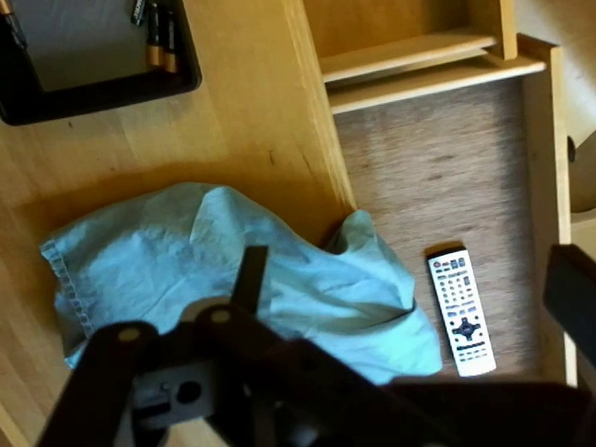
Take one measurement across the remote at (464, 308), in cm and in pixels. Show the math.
Real size ≈ 5.3 cm
Opposite edges: (441, 314), (482, 304)
Apparent size = √((482 - 441)² + (314 - 304)²) = 42 px
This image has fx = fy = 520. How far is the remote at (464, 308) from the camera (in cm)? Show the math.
Distance from the camera = focal length · real size / apparent size = 520 · 5.3 / 42 = 65.6 cm
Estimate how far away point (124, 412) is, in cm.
8.5
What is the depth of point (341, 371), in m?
0.089
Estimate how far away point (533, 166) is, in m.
0.591
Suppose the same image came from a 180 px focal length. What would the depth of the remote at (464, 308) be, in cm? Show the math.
Distance from the camera = focal length · real size / apparent size = 180 · 5.3 / 42 = 22.7 cm
